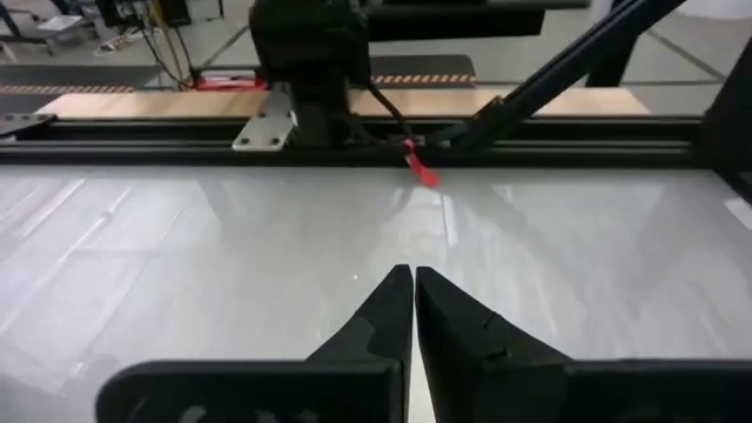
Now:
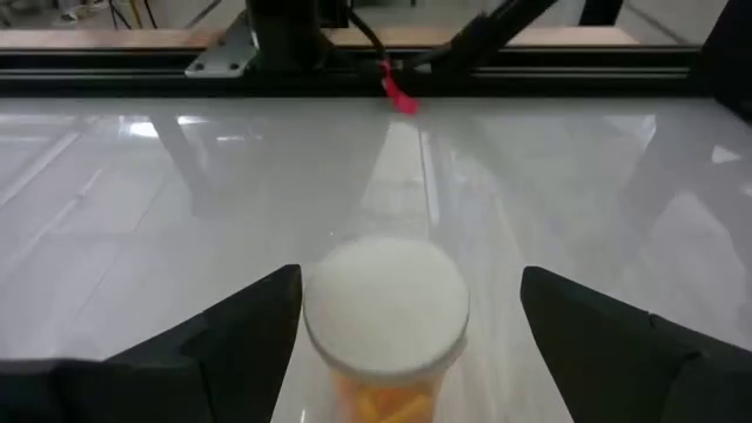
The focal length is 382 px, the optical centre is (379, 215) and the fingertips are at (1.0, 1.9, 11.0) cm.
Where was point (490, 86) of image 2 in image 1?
[506, 158]
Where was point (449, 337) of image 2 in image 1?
out of view
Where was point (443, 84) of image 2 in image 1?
[462, 157]
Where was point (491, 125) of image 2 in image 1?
[507, 193]
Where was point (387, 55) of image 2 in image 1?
[408, 129]
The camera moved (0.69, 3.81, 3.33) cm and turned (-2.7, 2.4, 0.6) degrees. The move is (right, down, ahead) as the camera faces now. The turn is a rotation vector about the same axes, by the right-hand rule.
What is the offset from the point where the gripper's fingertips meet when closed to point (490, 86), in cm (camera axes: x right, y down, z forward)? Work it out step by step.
Same point in image 1: (506, 158)
Lens distortion: small
Without the rotation = (506, 158) rotated by (2.7, -2.4, -0.6) degrees = (489, 139)
Parallax in y = 139 − 86 = 53 px
Pixels from centre = 139 − 215 = -76 px
Depth = (focal length × move down − pixels from centre × move ahead) ÷ parallax = (382 × 3.81 − (-76) × 3.33) ÷ 53 = (1455.42 − (-253.08)) ÷ 53 = 1708.5 ÷ 53 = 32.2 cm
Right of the camera = (x − centre x) × depth ÷ focal length = (490 − 379) × 32.2 ÷ 382 = 9.4 cm
Down from the camera = (y − centre y) × depth ÷ focal length = (86 − 215) × 32.2 ÷ 382 = -10.9 cm
From the fingertips = (right, down, depth) − fingertips = (9.4, -10.9, 32.2) − (1.0, 1.9, 11.0) = (8.4, -12.8, 21.2) cm
Between the fingers? no
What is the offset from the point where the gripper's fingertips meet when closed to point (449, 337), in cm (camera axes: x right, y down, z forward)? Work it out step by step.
Same point in image 1: out of view, so can't triangulate
Depth by eye ≈ 9.6 cm
Right of the camera = (x − centre x) × depth ÷ focal length = (449 − 379) × 9.6 ÷ 382 = 1.8 cm
Down from the camera = (y − centre y) × depth ÷ focal length = (337 − 215) × 9.6 ÷ 382 = 3.1 cm
From the fingertips = (right, down, depth) − fingertips = (1.8, 3.1, 9.6) − (1.0, 1.9, 11.0) = (0.8, 1.2, -1.4) cm
Between the fingers? yes
